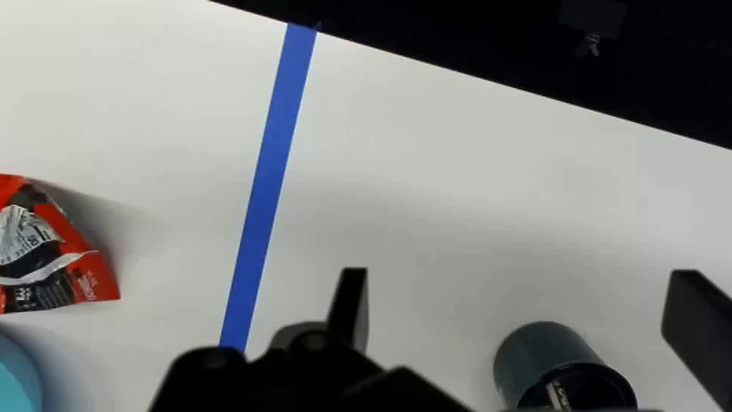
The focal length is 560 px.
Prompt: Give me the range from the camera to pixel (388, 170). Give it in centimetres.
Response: Looks like 48.3cm.

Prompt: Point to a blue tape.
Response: (266, 187)

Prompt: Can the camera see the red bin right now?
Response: No

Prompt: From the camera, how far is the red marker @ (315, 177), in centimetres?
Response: No red marker in view, so I can't say.

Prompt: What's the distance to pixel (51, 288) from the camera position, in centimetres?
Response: 46.5cm or so.

